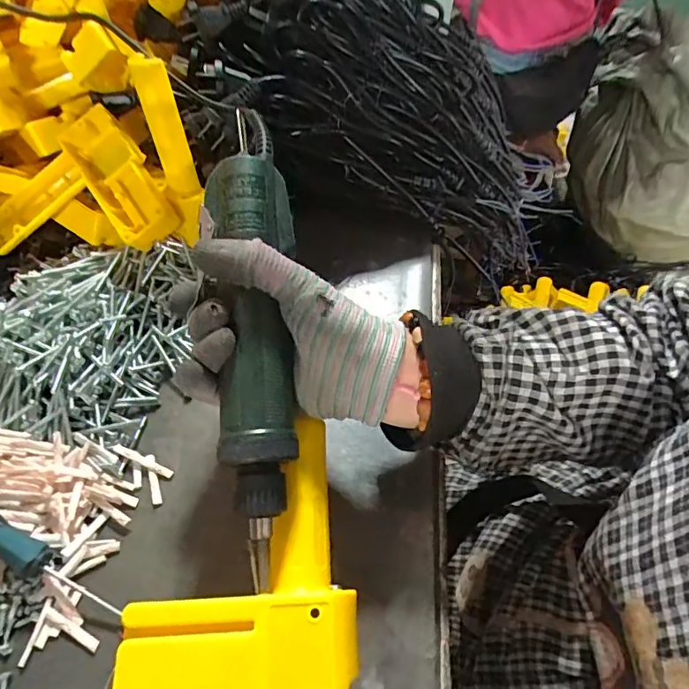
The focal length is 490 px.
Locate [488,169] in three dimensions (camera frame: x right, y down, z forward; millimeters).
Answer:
(151, -185, 522)

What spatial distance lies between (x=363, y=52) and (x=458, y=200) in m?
0.164

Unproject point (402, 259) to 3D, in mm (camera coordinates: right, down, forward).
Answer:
(59, -87, 502)

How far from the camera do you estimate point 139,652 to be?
22.8 cm

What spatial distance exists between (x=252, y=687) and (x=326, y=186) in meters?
0.408

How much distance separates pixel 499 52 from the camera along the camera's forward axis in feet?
4.347

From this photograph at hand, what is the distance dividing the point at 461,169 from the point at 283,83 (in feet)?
0.658

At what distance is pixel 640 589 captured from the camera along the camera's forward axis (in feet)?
0.735

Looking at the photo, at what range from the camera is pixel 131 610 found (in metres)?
0.236

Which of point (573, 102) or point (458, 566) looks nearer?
point (458, 566)

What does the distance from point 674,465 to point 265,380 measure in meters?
0.205

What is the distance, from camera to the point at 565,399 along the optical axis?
0.292 meters

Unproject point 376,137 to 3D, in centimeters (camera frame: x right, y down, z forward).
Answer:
(3.0, -19.1, 45.7)

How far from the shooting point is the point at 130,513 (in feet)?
1.061

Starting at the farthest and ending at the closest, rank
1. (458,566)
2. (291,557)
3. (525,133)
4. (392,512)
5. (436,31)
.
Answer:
1. (525,133)
2. (436,31)
3. (458,566)
4. (392,512)
5. (291,557)

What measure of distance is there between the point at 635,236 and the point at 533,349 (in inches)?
51.65

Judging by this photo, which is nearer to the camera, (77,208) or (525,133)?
(77,208)

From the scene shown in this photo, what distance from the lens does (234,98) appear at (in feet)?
1.273

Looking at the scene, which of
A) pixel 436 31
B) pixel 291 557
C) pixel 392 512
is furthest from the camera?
pixel 436 31

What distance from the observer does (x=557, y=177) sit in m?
1.678

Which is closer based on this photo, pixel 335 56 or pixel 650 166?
pixel 335 56

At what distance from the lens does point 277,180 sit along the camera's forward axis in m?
0.309

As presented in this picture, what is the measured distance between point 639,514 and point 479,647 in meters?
0.205
